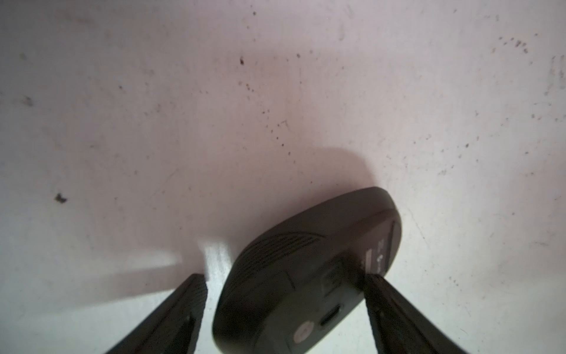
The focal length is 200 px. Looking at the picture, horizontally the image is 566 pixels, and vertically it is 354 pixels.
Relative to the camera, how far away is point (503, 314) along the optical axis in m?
0.170

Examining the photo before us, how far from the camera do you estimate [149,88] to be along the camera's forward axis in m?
0.078

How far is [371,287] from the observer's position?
8.9cm

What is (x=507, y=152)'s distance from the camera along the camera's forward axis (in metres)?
0.129

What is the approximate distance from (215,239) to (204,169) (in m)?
0.033

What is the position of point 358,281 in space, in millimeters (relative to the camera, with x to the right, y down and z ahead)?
(34, 46, 90)

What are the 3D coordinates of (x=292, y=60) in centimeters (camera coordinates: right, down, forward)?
(0.4, -4.7, 8.8)

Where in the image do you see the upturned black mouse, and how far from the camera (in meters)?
(307, 269), 0.074 meters

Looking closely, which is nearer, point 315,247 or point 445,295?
point 315,247

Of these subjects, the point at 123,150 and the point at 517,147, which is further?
the point at 517,147

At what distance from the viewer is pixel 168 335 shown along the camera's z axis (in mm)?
72

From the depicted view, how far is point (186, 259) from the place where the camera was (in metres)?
0.096

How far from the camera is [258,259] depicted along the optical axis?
0.079 meters

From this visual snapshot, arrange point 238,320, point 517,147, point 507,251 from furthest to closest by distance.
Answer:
point 507,251
point 517,147
point 238,320

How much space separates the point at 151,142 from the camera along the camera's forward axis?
0.082 m

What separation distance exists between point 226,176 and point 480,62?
15.0cm

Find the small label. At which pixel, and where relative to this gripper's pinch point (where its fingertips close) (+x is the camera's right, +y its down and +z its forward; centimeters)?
[378,254], offset (4.3, -1.6, -0.4)

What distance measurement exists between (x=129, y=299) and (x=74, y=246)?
0.107 feet

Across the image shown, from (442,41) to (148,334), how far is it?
0.172m
